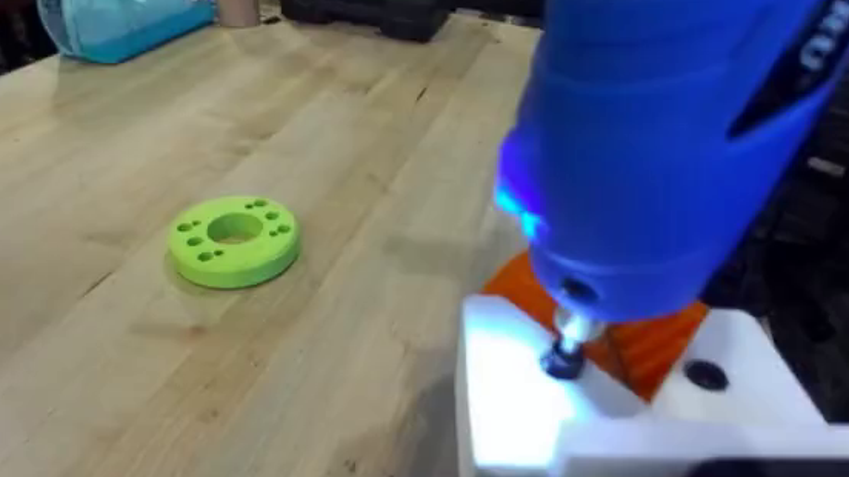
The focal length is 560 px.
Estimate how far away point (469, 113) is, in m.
0.643
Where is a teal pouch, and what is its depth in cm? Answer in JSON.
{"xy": [125, 2], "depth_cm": 65.6}
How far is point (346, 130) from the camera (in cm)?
58.5
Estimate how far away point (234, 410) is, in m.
0.311
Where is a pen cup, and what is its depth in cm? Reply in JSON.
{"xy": [237, 3], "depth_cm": 78.0}
